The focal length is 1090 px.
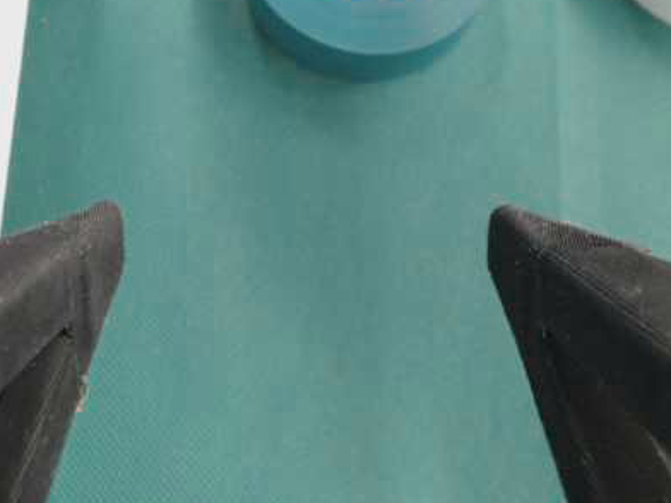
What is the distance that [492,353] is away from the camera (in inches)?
11.11

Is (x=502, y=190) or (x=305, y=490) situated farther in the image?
(x=502, y=190)

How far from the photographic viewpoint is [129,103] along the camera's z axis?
286mm

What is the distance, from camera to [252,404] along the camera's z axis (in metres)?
0.270

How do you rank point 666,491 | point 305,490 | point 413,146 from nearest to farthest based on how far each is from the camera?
point 666,491, point 305,490, point 413,146

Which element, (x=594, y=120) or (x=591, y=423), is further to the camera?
(x=594, y=120)

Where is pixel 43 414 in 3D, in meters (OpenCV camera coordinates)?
(-0.037, 0.021, 0.136)

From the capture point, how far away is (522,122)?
0.985ft

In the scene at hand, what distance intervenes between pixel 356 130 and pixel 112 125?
65 mm

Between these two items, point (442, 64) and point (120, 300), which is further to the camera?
point (442, 64)

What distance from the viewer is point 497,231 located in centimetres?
16.3

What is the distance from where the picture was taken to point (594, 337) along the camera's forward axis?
0.122 m

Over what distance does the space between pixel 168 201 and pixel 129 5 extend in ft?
0.188

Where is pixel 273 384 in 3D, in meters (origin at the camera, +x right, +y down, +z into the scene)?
(-0.016, 0.033, 0.272)

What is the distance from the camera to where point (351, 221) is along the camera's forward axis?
286mm

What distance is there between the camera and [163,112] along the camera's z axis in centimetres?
28.7

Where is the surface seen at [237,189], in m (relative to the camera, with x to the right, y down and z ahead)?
(-0.026, -0.016, 0.284)

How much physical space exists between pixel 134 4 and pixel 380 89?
0.235 ft

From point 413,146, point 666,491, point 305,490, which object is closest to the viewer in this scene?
point 666,491

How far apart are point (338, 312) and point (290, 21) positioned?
0.076 meters

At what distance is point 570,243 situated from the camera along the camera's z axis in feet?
0.451

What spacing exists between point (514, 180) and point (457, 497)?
0.085 meters

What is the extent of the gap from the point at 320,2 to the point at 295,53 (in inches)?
0.65
